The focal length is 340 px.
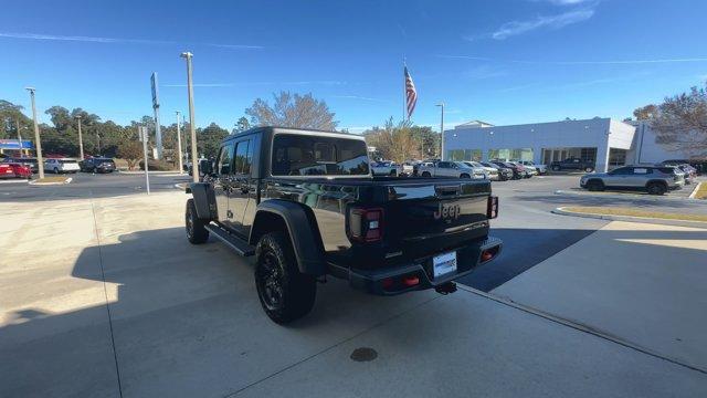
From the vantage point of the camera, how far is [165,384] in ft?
8.44

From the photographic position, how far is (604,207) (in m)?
11.4

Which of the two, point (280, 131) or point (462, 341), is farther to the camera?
point (280, 131)

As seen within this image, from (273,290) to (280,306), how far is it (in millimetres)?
265

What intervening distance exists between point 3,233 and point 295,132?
795cm

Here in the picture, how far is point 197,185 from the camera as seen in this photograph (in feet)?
20.5

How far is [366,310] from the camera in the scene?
3.81 meters

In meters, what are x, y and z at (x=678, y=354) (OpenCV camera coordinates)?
(2.76, 1.32, 2.91)

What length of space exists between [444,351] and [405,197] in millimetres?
1411

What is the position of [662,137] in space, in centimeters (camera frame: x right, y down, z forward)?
(1462, -290, 1627)

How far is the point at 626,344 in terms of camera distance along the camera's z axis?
10.1 feet

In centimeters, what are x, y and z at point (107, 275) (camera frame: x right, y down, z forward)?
(-349, 109, 488)

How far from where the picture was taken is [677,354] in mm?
2914

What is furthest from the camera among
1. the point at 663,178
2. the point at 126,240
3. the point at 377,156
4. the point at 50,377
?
the point at 377,156

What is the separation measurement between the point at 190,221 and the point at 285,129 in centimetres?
367

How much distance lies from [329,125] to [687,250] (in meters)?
28.4

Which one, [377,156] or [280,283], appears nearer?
[280,283]

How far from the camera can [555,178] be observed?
30234mm

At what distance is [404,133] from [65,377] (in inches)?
1241

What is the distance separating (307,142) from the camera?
4.40 m

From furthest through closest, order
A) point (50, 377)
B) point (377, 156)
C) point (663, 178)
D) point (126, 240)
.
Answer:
point (377, 156) → point (663, 178) → point (126, 240) → point (50, 377)

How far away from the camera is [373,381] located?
2594 mm

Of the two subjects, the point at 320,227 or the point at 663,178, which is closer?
the point at 320,227
